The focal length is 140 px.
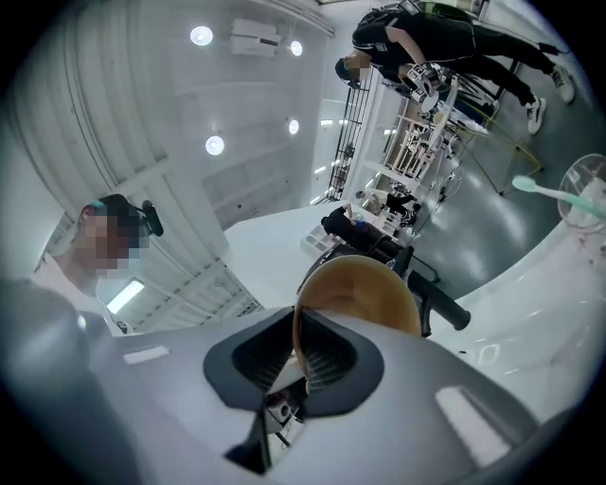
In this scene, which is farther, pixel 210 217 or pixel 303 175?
pixel 303 175

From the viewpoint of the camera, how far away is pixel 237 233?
3475mm

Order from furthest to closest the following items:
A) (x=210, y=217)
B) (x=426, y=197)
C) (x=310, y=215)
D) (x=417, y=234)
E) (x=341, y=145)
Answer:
(x=341, y=145) → (x=310, y=215) → (x=426, y=197) → (x=417, y=234) → (x=210, y=217)

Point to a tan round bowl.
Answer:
(365, 289)

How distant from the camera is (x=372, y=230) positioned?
7.864 ft

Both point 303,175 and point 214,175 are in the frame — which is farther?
point 303,175

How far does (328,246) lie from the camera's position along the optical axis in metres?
3.326

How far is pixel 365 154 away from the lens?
200.02 inches

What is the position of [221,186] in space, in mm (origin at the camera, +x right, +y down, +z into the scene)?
(-3019, -2031, 4989)

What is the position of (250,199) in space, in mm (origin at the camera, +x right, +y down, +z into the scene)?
(-2304, -1857, 6490)

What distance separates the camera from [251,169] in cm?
558.6

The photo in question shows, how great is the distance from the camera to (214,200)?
510.4 centimetres

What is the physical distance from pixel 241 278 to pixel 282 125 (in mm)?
6418

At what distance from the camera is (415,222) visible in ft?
9.044

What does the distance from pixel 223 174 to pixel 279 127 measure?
10.413 ft

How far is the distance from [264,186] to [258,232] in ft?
13.105

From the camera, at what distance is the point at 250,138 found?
4712 mm

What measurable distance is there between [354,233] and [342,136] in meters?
5.654
